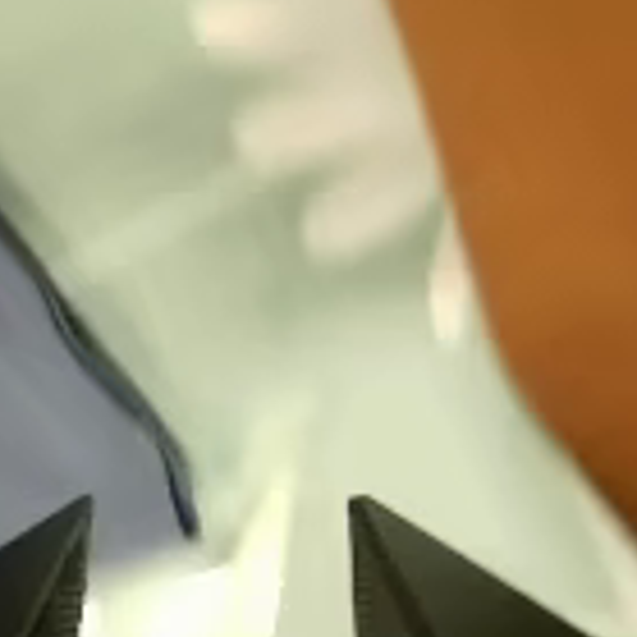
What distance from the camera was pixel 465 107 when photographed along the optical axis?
0.586 ft

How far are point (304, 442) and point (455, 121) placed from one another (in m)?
0.078

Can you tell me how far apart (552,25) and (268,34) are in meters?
0.047

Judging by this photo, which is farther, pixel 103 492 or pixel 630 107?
pixel 103 492

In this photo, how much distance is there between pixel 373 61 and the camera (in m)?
0.179

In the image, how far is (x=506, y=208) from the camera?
0.608 ft

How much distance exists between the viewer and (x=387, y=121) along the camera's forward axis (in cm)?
18.3

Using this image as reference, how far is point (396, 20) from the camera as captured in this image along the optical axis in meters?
0.175

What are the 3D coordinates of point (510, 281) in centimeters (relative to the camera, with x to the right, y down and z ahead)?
(3.4, -0.7, 19.2)

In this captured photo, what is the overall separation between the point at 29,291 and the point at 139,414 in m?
0.037

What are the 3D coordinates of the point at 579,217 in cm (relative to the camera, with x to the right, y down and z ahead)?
(4.4, -1.7, 18.2)

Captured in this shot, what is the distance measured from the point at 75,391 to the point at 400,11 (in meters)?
0.115

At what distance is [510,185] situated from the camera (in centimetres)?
18.3

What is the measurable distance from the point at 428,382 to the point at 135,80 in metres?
0.081

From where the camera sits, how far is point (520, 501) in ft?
0.706

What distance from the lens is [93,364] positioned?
0.231 m

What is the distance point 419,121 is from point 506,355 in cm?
4.8

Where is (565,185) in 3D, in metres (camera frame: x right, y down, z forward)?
(0.041, -0.022, 0.180)

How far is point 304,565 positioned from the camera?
24.1 centimetres
